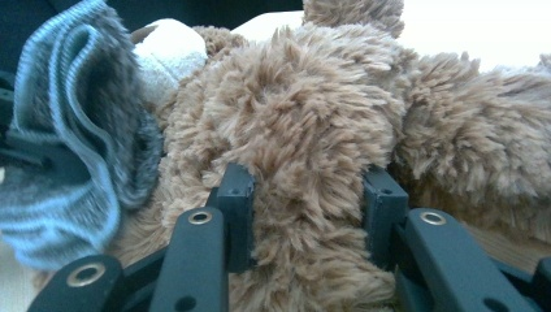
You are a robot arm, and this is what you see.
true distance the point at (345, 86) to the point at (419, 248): 48 millimetres
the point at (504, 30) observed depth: 273 millimetres
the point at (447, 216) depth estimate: 69 millimetres
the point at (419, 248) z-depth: 61 millimetres
